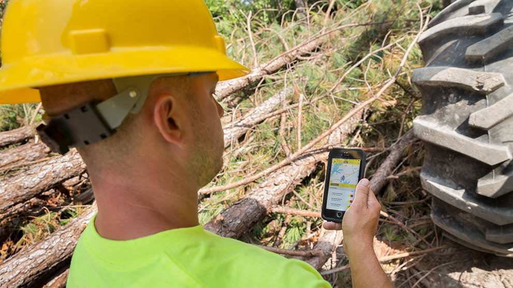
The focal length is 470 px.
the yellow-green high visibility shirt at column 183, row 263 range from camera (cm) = 55.1
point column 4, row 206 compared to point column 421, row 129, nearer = point column 421, row 129
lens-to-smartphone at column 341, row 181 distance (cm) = 92.5
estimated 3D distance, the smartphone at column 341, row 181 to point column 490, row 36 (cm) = 40.5
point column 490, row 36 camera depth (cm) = 91.3
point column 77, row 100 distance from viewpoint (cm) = 60.4
